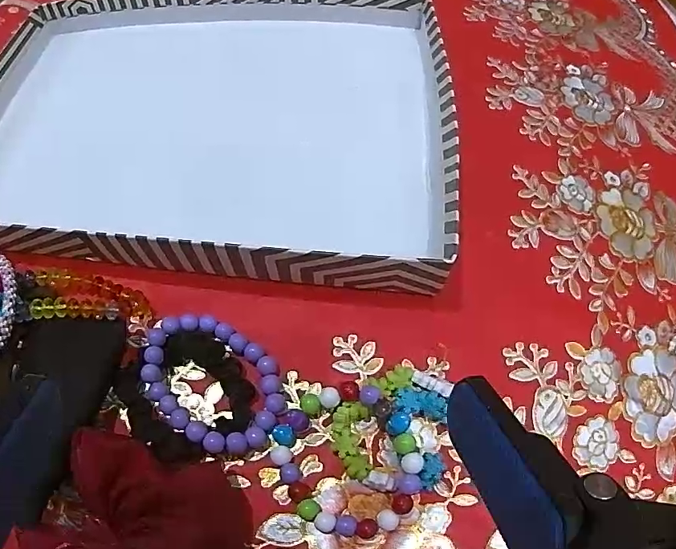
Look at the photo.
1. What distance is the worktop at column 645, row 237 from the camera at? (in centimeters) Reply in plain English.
26.9 cm or so.
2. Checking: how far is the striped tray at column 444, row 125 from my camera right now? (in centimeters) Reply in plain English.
Estimated at 26.7 cm.
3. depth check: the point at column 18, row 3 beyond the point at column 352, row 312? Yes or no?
yes
